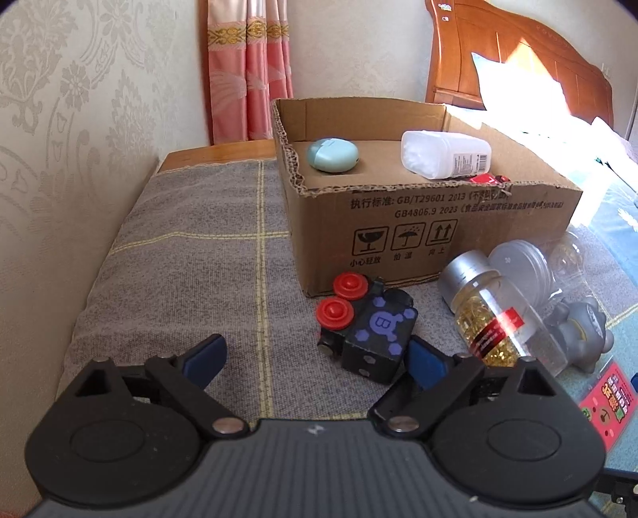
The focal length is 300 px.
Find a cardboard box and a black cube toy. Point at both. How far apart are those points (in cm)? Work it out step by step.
Cardboard box: pixel (386, 222), depth ≈ 15.7 cm
Black cube toy: pixel (369, 320), depth ≈ 14.0 cm
Difference across the image ≈ 5.2 cm
Depth difference = 15.7 − 14.0 = 1.7 cm
Distance = √(difference across the image² + depth difference²) = √(5.2² + 1.7²) = 5.5 cm
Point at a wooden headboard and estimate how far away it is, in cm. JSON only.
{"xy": [446, 87], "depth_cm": 105.9}
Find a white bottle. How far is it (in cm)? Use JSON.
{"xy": [435, 155], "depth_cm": 25.5}
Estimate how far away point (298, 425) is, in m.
0.060
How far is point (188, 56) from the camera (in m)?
0.468
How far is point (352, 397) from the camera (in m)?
0.145
